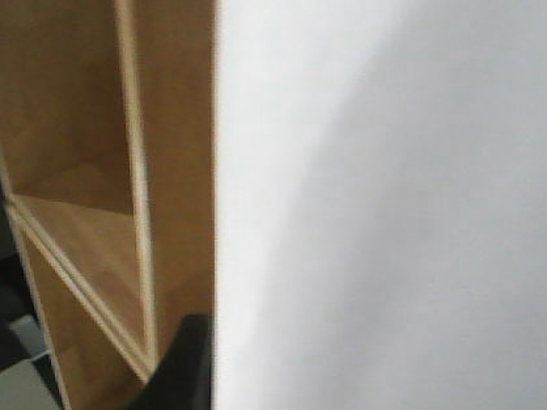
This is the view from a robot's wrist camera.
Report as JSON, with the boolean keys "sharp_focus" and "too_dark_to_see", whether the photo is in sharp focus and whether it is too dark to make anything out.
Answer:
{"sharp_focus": false, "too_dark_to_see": false}
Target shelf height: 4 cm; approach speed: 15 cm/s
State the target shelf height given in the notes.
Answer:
The target shelf height given is 4 cm.
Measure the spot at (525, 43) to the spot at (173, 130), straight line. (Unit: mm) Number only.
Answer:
296
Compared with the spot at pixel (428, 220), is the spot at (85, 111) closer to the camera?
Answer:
no
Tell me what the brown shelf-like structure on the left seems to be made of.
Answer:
It seems to be made of wood, possibly plywood.
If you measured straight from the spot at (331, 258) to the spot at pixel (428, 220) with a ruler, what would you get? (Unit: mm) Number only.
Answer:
27
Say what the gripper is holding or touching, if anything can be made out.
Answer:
No gripper can be clearly made out in this view, so it isn't possible to tell whether it is holding or touching anything.
